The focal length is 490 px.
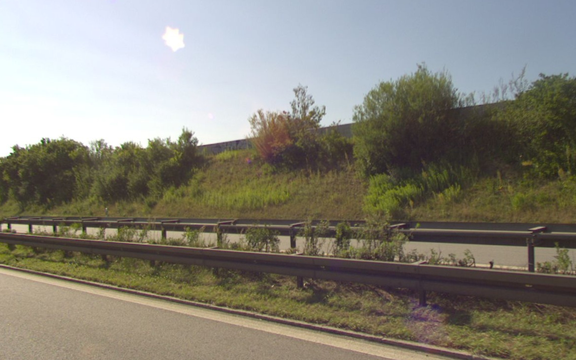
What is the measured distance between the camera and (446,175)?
25.0 m

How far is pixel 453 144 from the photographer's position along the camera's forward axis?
2756 cm

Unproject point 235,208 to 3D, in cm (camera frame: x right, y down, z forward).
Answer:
(-355, 187, 3360)

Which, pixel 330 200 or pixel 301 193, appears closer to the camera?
pixel 330 200

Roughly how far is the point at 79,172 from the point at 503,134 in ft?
153

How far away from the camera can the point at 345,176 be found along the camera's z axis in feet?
101

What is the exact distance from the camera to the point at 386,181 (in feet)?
89.1

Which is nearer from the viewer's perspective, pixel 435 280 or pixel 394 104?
pixel 435 280

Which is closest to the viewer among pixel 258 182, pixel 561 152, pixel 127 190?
pixel 561 152

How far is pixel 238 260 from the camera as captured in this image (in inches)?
308

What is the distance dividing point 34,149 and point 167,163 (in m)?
29.9

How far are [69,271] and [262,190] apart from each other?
23464 millimetres

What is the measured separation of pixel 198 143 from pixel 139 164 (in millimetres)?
6102

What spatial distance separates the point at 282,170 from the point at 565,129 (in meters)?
18.6

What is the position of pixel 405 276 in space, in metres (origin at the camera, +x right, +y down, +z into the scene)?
(1.41, 1.13, 5.92)

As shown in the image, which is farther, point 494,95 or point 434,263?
point 494,95

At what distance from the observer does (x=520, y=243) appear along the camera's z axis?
6609 millimetres

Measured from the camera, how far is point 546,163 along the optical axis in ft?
75.3

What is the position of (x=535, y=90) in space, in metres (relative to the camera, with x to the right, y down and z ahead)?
(11.68, -4.07, 23.70)

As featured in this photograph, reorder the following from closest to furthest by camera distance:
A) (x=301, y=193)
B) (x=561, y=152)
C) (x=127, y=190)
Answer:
1. (x=561, y=152)
2. (x=301, y=193)
3. (x=127, y=190)

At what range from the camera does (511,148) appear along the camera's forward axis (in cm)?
2469

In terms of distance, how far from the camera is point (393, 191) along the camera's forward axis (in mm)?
26242

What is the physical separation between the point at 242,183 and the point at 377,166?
11.6 metres
